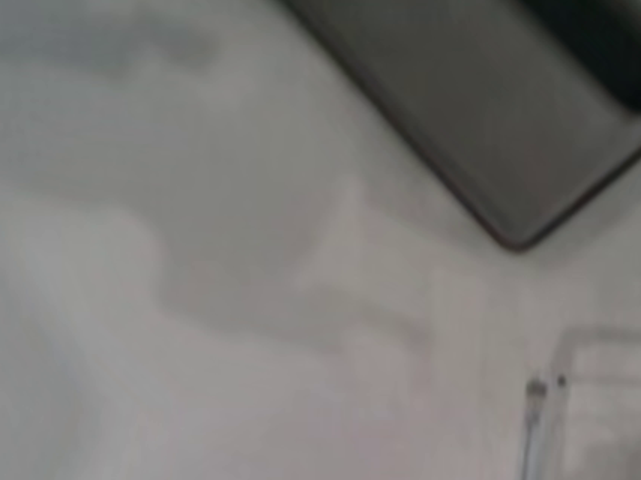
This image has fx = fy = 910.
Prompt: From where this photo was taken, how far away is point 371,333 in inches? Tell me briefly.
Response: Estimated at 11.5 in.

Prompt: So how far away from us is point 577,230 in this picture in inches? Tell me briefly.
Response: Estimated at 11.2 in.

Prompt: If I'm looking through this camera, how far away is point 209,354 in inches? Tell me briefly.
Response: The camera is 11.9 in from point 209,354.

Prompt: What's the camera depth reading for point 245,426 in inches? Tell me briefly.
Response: Point 245,426 sits about 11.6 in away.

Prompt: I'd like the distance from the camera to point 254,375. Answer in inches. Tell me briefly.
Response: Close to 11.7 in.

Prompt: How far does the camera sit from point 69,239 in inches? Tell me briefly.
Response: Roughly 12.7 in from the viewpoint.

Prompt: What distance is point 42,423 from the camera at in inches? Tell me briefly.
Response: It's roughly 12.2 in from the lens.

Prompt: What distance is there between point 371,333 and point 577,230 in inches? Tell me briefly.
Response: Looks like 2.9 in.

